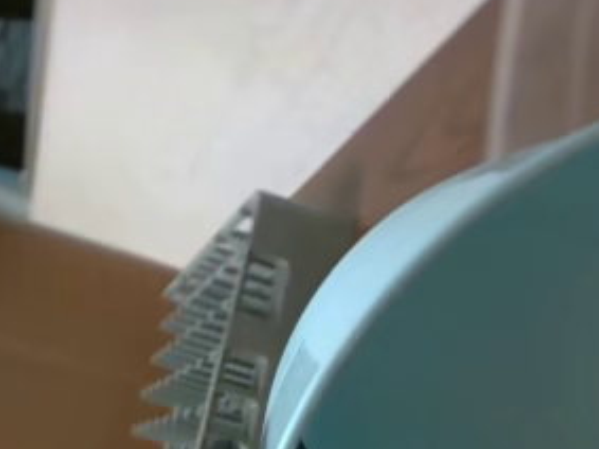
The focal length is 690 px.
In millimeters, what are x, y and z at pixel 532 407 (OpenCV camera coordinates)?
(46, 36, 138)

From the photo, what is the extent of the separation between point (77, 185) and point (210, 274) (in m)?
0.327

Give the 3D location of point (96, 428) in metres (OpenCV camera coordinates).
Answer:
(-0.343, 0.343, 1.121)

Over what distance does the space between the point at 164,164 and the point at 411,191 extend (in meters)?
0.444

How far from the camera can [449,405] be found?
132 mm

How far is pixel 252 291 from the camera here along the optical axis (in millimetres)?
630

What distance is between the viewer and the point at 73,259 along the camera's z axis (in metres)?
1.219

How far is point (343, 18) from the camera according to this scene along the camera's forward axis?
62.3cm

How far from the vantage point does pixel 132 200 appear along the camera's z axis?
1.048m

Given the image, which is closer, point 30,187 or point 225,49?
point 225,49

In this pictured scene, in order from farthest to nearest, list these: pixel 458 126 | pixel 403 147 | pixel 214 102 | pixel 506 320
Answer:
pixel 214 102 → pixel 403 147 → pixel 458 126 → pixel 506 320

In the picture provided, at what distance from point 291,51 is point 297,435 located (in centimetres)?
62.9

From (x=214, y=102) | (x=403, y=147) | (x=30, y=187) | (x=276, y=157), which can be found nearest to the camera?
(x=403, y=147)

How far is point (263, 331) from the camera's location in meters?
0.618

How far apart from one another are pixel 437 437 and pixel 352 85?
60.2 centimetres

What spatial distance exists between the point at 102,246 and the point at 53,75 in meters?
0.506

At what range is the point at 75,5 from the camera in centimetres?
68.2

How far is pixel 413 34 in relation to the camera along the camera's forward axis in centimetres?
62.6

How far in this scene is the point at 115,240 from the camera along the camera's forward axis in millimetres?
1217

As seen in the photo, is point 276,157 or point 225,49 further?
point 276,157

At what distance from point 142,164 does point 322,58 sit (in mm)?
369

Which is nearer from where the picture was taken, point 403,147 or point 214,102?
point 403,147

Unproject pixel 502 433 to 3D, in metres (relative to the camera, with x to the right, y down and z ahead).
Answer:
(0.040, 0.041, 0.138)
